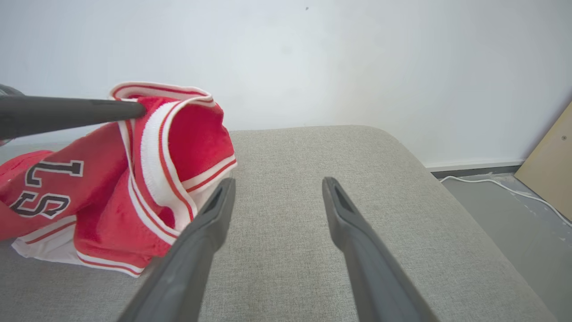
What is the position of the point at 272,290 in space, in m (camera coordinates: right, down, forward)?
(-0.012, 0.118, 0.199)

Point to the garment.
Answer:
(152, 179)

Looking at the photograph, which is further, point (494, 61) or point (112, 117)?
point (494, 61)

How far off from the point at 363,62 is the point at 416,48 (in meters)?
0.136

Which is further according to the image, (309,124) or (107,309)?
(309,124)

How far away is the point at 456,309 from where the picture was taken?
0.632 ft

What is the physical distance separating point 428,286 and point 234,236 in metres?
0.199

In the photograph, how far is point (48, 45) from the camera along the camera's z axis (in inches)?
17.57

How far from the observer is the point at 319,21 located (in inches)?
18.95

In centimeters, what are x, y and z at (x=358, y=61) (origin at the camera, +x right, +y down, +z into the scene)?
(18.0, -24.3, 54.0)

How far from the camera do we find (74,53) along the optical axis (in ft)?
1.522

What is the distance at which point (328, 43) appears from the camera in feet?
1.671

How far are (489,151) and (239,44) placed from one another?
0.927 meters

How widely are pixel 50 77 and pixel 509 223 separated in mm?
1379

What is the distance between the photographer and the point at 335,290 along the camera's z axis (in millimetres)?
202

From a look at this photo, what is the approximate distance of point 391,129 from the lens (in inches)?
26.32

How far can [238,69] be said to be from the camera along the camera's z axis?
0.523 metres

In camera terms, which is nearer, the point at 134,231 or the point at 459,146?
the point at 134,231
